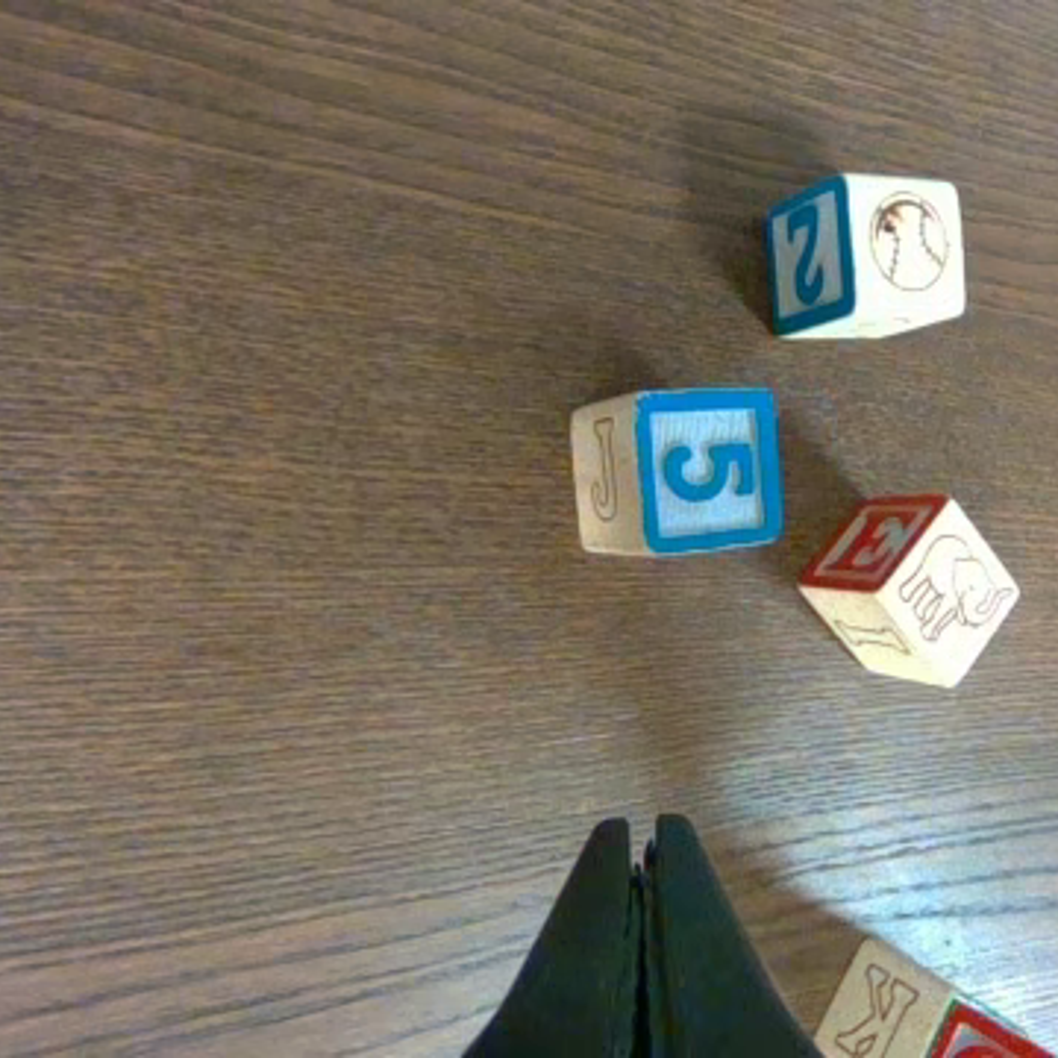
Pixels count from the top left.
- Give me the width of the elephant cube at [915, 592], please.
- 0.041 m
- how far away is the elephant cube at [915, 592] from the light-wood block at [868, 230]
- 0.076 m
